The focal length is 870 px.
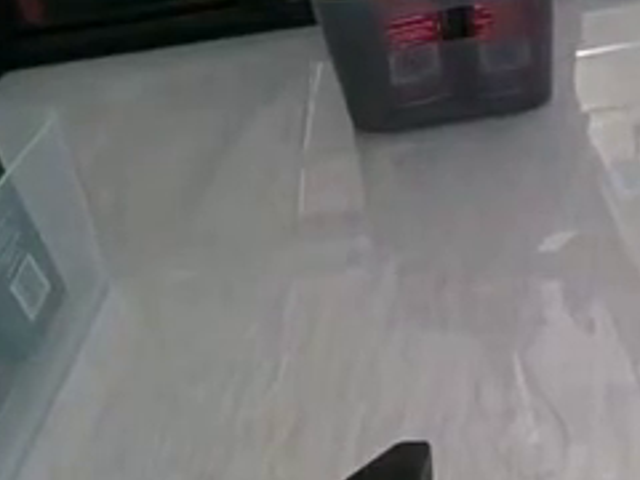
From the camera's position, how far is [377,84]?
523mm

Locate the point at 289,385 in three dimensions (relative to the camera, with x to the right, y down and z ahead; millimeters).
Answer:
(-11, 58, 354)

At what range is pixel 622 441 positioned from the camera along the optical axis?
0.920 ft

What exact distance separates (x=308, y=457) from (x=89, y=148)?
1.217 ft

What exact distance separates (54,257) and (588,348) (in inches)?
9.55

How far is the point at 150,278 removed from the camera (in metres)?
0.456

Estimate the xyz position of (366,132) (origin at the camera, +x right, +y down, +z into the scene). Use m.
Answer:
(0.031, -0.066, 0.558)

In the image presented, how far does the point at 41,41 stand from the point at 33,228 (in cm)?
44.4

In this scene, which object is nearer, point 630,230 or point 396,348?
point 396,348

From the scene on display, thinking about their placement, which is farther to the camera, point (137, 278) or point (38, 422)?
point (137, 278)

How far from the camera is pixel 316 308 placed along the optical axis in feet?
1.305

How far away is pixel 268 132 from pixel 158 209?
10.4cm

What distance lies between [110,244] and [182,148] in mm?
117

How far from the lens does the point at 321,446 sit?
31.9 cm

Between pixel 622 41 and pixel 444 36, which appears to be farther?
pixel 622 41

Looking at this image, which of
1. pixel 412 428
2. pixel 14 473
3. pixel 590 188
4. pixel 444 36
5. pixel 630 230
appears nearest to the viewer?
pixel 412 428

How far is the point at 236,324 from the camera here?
1.318 feet

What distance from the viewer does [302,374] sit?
14.11 inches

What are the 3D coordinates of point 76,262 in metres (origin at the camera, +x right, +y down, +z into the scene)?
(-0.111, 0.012, 0.447)

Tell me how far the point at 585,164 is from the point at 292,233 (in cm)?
16.1

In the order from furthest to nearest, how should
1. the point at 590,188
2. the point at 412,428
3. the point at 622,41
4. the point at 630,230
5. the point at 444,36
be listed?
the point at 622,41
the point at 444,36
the point at 590,188
the point at 630,230
the point at 412,428

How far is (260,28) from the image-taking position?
2.604 ft

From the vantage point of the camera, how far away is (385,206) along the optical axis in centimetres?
46.8
